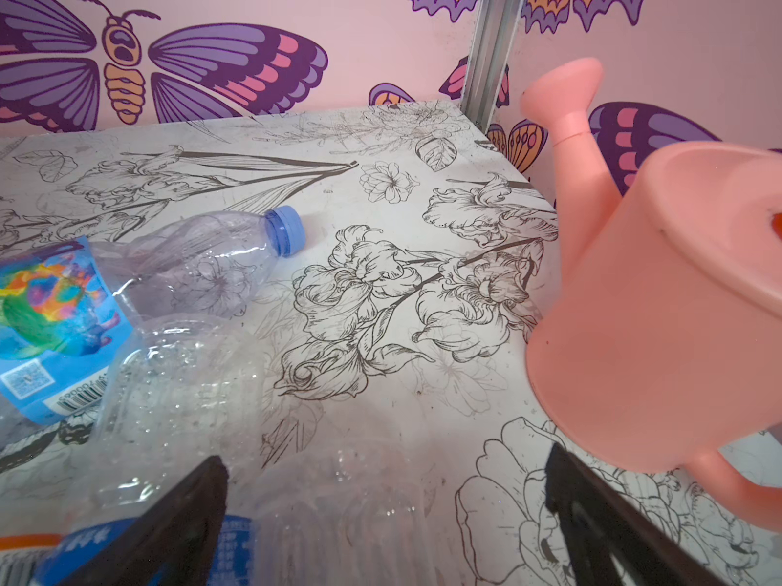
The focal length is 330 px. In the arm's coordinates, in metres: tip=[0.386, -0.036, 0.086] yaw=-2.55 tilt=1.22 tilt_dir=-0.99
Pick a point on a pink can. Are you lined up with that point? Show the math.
Pink can: pixel (664, 303)
Where the gripper would land if it went straight down: (384, 529)
Error right in the picture ≈ 0.094 m
Error up in the picture ≈ 0.047 m
Picture right, in the arm's axes = (cos(yaw), sin(yaw)) = (cos(-2.55), sin(-2.55)) = (-0.830, -0.558)
Picture up, in the arm's axes = (-sin(yaw), cos(yaw)) = (0.558, -0.830)
Move = error right × picture right + error up × picture up = 0.094 × (-0.830, -0.558) + 0.047 × (0.558, -0.830) = (-0.052, -0.091) m
Goal = tip + move = (0.386, -0.036) + (-0.052, -0.091) = (0.334, -0.127) m
Length of the move = √((-0.052)² + (-0.091)²) = 0.105 m
Lined up (within 0.02 m)? 0.105 ≥ 0.02, so no
